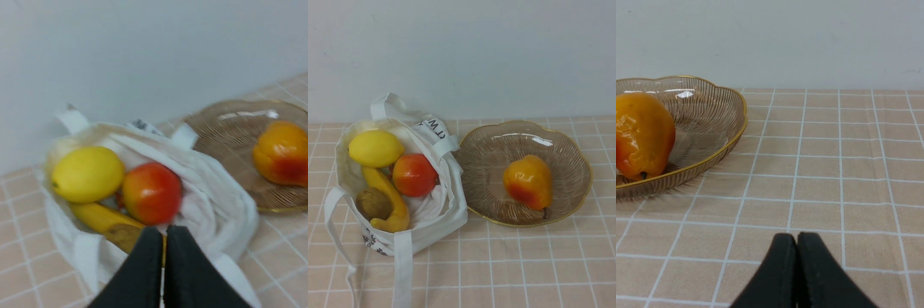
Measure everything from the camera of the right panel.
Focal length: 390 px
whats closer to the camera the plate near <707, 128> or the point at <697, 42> The plate near <707, 128>
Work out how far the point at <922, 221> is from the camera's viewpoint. 34.9 cm
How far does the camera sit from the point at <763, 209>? 36.9 cm
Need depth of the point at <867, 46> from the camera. 55.0 cm
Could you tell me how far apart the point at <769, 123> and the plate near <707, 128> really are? 7.9 cm
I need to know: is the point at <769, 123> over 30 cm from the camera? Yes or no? Yes
